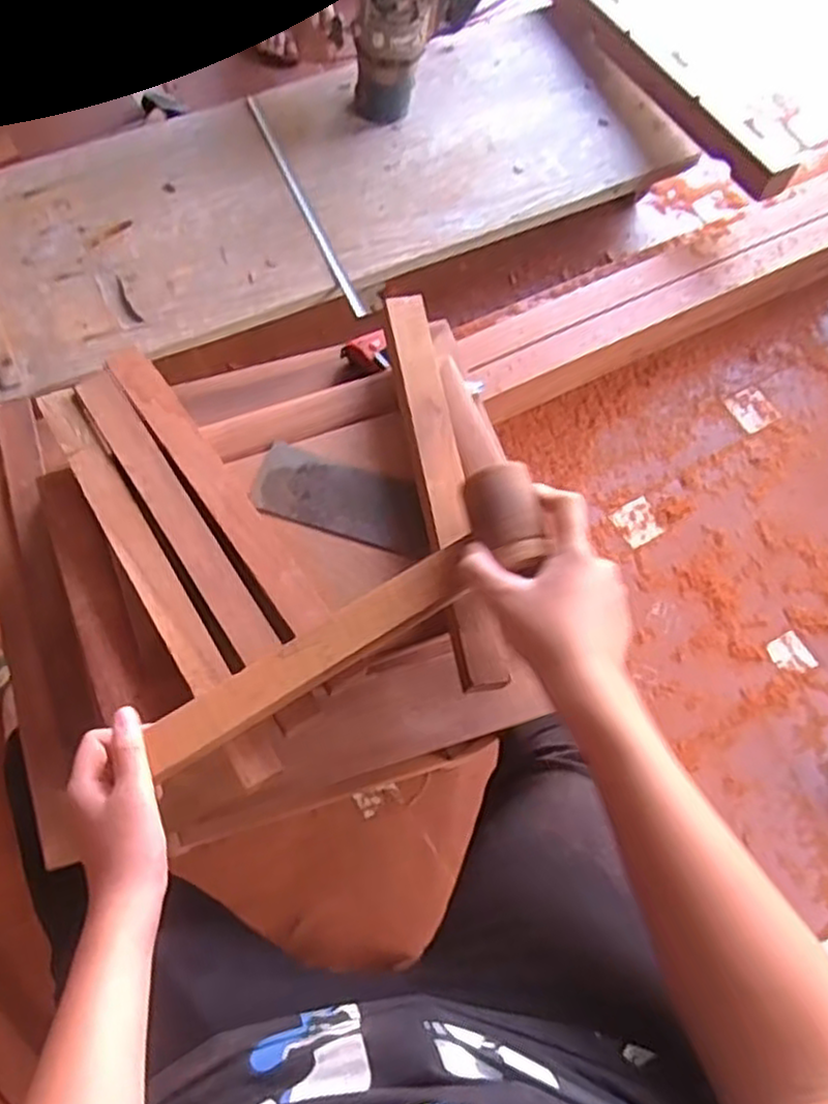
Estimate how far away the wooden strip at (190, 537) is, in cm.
58.8
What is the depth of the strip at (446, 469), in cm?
60.6
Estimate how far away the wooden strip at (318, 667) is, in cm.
52.5
